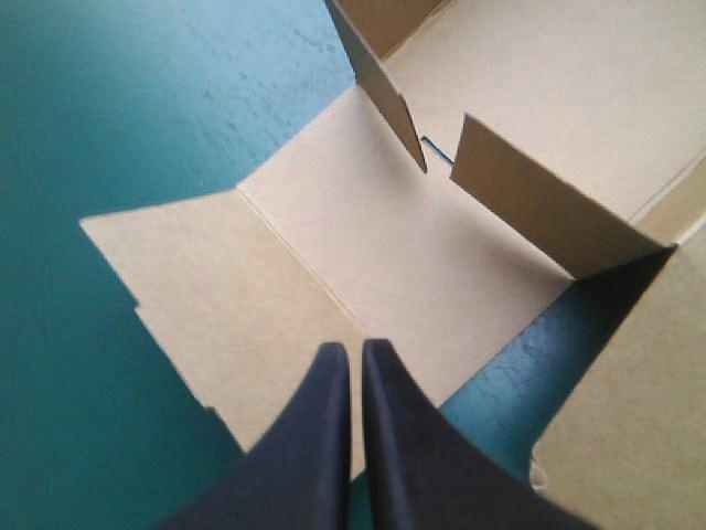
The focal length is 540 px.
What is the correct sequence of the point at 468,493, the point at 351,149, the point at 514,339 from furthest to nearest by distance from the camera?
the point at 351,149 > the point at 514,339 > the point at 468,493

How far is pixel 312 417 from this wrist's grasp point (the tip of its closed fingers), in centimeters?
3.6

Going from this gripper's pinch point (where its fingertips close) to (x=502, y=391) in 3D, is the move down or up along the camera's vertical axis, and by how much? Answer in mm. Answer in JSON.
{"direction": "down", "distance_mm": 48}

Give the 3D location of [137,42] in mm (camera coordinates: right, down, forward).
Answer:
(-150, -139, 391)

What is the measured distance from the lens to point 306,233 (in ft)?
1.073

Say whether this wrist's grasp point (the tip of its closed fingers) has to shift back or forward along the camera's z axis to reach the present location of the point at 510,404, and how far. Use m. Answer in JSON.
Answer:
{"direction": "forward", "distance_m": 0.161}

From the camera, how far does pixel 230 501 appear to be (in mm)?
64

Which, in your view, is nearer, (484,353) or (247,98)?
(484,353)

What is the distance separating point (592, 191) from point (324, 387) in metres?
0.257

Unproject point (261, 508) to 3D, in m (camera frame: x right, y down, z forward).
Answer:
(-0.010, 0.030, 0.062)

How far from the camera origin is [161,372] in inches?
12.43

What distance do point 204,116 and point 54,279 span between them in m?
0.140

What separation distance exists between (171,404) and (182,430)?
16mm

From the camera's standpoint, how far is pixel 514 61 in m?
0.335

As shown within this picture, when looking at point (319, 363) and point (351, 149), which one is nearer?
point (319, 363)

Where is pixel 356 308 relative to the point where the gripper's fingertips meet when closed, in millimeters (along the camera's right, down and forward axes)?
(3, 9, 188)

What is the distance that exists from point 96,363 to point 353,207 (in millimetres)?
177

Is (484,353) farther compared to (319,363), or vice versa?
(484,353)

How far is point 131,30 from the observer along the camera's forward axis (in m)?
0.396

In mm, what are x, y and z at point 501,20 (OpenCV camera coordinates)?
(96, -136, 345)

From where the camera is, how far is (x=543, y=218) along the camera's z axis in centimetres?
26.3

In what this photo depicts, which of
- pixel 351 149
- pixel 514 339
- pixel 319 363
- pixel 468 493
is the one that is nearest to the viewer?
pixel 468 493

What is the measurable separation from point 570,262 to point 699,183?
0.252 ft

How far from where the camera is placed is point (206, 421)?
0.995 feet

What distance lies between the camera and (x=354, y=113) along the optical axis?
0.345m

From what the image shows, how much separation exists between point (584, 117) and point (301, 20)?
19.3 centimetres

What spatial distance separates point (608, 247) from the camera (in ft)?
0.797
